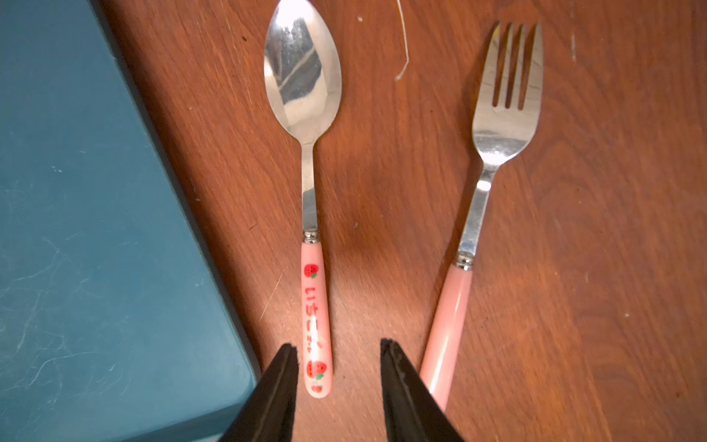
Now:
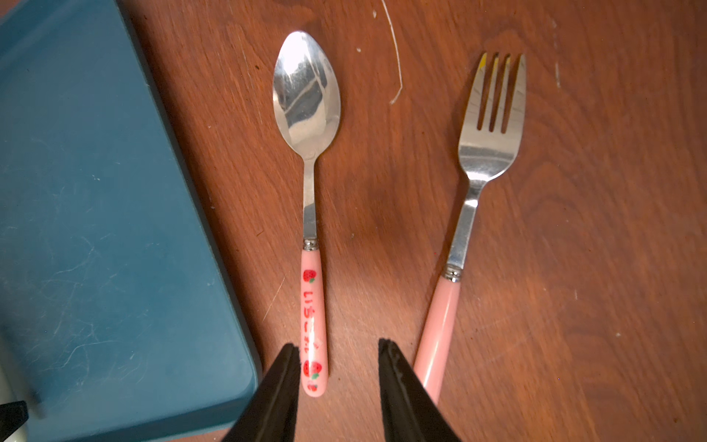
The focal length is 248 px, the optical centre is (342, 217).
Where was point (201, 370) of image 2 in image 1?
[192, 378]
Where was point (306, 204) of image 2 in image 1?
[305, 193]
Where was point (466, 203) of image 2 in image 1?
[478, 187]
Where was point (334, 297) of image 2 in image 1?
[337, 292]
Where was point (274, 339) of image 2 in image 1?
[272, 339]
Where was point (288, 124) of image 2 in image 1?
[283, 102]
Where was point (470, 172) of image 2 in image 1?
[484, 153]
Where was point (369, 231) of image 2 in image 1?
[374, 220]
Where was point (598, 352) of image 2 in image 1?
[607, 334]
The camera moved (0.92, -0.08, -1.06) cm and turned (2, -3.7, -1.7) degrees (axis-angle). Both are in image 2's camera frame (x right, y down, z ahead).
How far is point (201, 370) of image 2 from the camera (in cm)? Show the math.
Match in image 1: (192, 378)
Lens distortion: small, but non-square pixels can throw off triangulation
Estimated depth ≈ 16.1 cm
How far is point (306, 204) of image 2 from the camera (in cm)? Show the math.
Match in image 1: (305, 193)
Lens distortion: small
With the camera's turn undone = (305, 193) rotated by (-2, 3.7, 1.7) degrees = (322, 201)
Parallax in x = 322 − 306 = 16 px
Pixels from centre = 322 − 342 = -20 px
Depth = (focal length × move right − pixels from centre × move ahead) / parallax = (248 × 0.92 − (-20) × (-1.06)) / 16 = (228.16 − 21.2) / 16 = 206.96 / 16 = 12.9 cm
